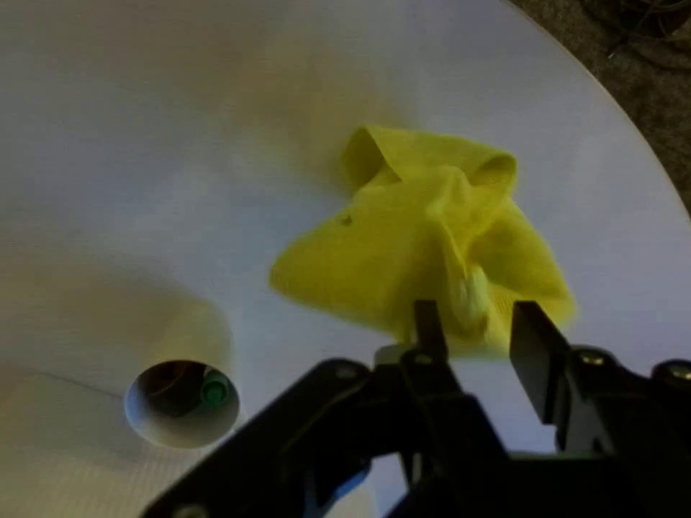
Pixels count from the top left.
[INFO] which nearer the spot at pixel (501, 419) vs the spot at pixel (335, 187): The spot at pixel (335, 187).
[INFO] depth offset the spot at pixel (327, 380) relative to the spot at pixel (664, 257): -15.5 in.
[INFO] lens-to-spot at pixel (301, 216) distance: 18.0 in.
